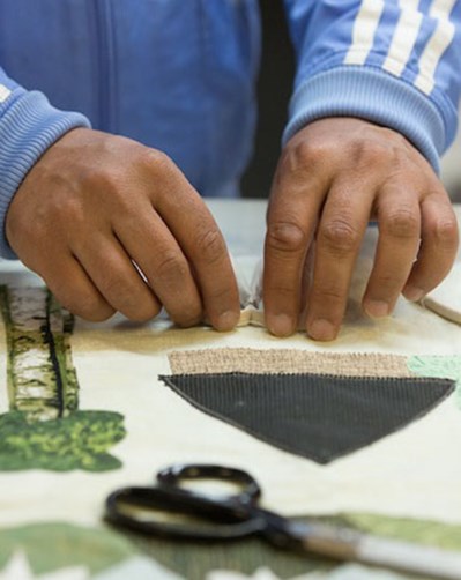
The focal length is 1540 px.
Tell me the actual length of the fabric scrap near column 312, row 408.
0.144 m.

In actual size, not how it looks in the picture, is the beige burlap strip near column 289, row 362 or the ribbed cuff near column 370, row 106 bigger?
The beige burlap strip.

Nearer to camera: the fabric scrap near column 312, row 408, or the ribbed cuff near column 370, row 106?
The fabric scrap.

